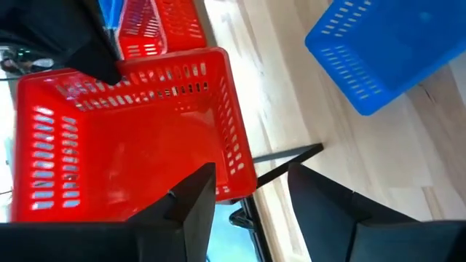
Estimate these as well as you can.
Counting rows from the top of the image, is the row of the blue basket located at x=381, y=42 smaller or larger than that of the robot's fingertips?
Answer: The row number is smaller for the blue basket located at x=381, y=42.
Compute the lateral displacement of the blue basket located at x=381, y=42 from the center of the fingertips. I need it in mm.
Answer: 155 millimeters to the right, approximately.
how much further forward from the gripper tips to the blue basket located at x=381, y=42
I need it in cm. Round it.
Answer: Around 19 centimeters to go.
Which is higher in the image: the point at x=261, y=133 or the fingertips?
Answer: In the image, the point at x=261, y=133 appears higher than the fingertips.
